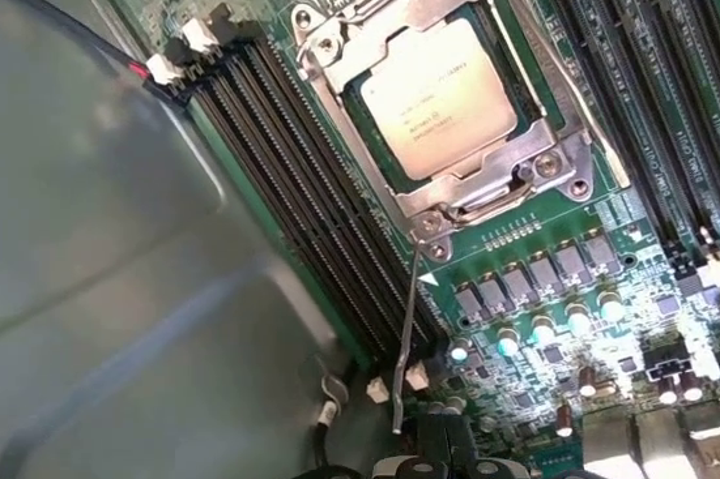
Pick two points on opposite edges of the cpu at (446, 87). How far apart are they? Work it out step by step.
Physical size ≈ 4.3 cm
Edges: (378, 126), (492, 62)
Apparent size = √((492 − 378)² + (126 − 62)²) = 131 px
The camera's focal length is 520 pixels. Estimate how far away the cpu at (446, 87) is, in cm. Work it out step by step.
Distance = focal length × physical size / apparent size = 520 × 4.3 / 131 = 17.1 cm
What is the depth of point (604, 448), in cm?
19.7
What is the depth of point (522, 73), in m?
0.16
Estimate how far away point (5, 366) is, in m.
0.12
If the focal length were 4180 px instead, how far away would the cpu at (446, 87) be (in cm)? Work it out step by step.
Distance = focal length × physical size / apparent size = 4180 × 4.3 / 131 = 137.2 cm
